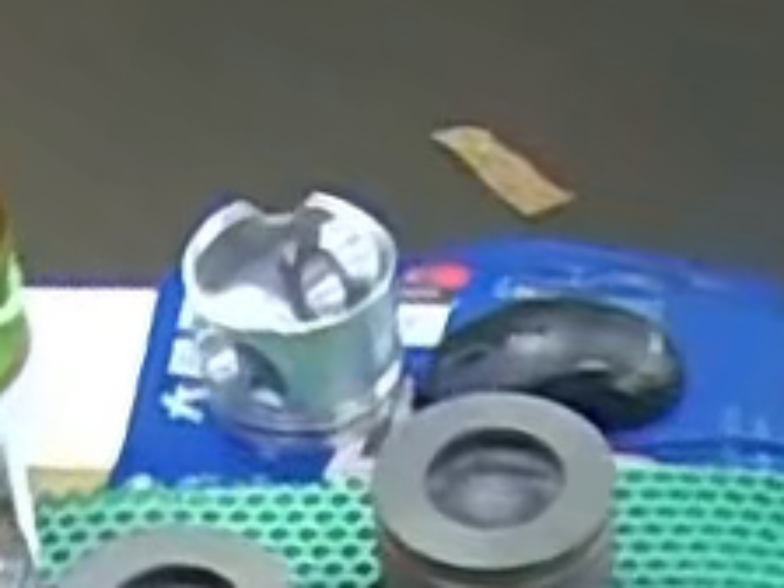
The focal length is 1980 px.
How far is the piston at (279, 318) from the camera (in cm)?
86.5
